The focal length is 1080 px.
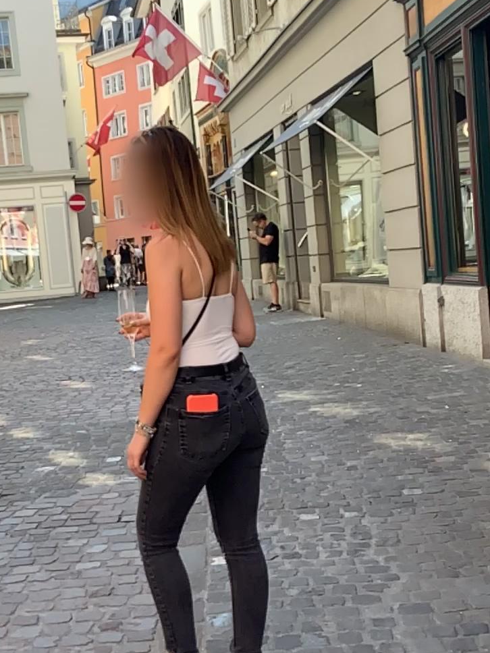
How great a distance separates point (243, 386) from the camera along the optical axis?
288 cm

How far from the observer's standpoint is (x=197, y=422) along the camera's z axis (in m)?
2.78

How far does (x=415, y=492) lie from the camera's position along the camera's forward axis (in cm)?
489

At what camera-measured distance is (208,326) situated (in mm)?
2773

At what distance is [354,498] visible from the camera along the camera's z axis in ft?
16.1

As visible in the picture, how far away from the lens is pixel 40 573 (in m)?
4.10

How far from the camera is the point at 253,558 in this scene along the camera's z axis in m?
2.94

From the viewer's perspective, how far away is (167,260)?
2827 mm
